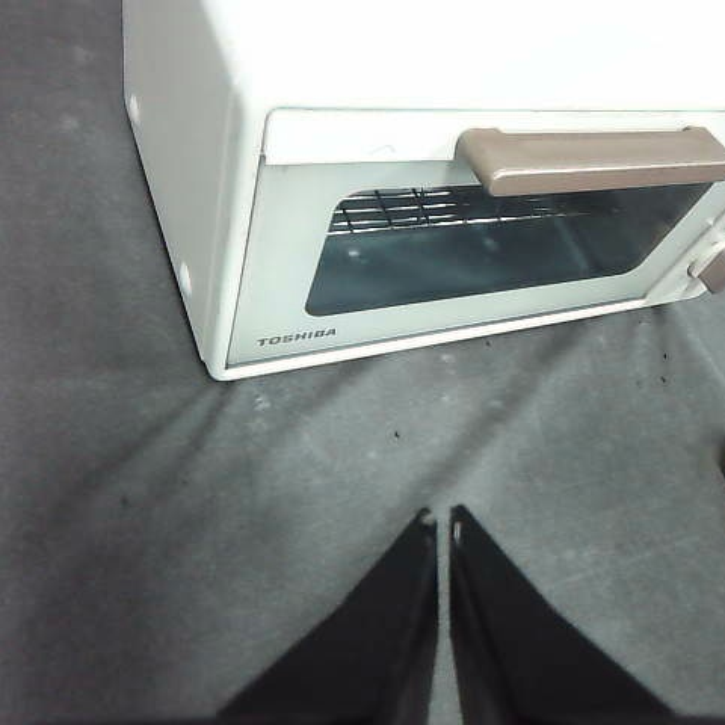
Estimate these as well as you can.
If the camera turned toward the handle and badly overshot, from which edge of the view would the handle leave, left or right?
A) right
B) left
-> B
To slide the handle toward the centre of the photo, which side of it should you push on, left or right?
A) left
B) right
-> B
